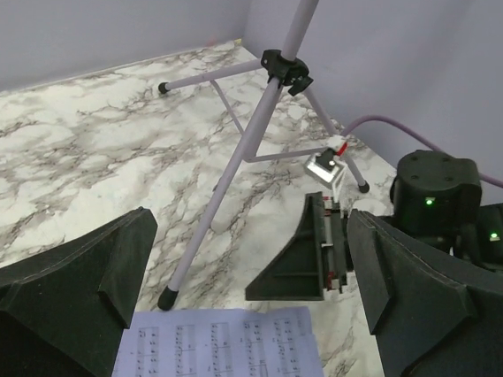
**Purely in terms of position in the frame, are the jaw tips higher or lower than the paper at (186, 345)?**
higher

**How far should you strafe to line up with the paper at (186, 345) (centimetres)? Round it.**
left 8 centimetres

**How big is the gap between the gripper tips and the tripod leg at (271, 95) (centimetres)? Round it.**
about 30 centimetres

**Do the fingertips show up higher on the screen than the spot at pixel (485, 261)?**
yes

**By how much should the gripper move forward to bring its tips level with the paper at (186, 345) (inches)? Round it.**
about 1 inch

